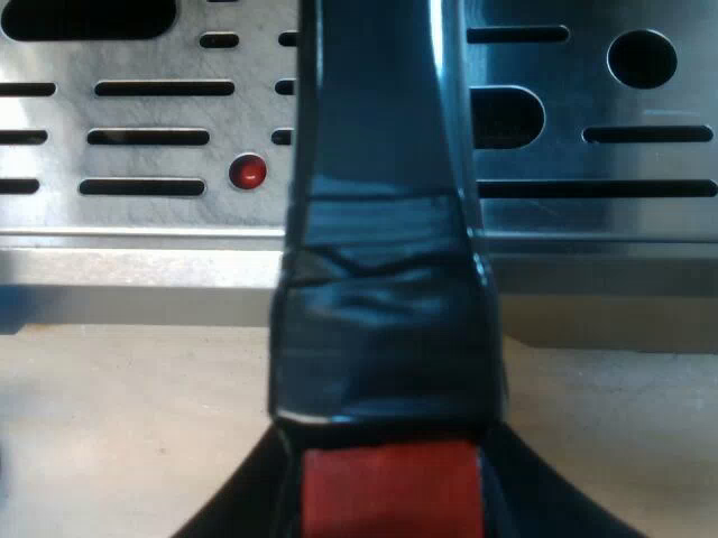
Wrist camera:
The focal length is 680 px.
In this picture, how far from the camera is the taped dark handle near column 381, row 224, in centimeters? The taped dark handle near column 381, row 224 sits about 9.2 cm away.
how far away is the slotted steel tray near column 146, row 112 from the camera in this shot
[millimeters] About 204 mm from the camera.
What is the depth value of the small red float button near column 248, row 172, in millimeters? Looks like 197 mm.
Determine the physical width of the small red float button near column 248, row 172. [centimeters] About 1.1 cm across.
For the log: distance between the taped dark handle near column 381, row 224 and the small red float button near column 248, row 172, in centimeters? Roughly 11.4 cm.
